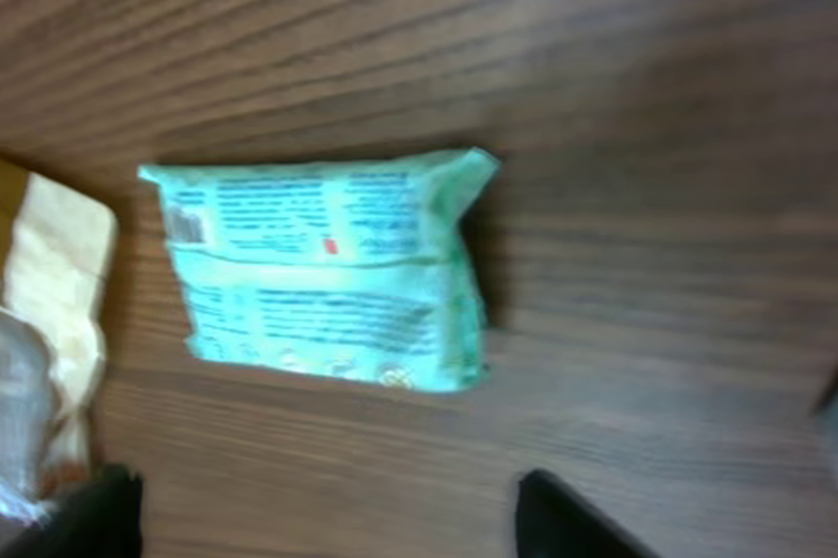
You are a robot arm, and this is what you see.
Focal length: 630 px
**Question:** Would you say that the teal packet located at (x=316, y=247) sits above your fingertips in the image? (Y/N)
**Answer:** Y

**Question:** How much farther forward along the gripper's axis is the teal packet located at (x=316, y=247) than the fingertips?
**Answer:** Approximately 4.0 inches

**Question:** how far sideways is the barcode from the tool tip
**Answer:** Left 2.2 inches

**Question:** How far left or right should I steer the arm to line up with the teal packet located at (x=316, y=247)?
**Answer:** Left 0.4 inches

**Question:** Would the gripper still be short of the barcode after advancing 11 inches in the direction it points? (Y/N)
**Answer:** N

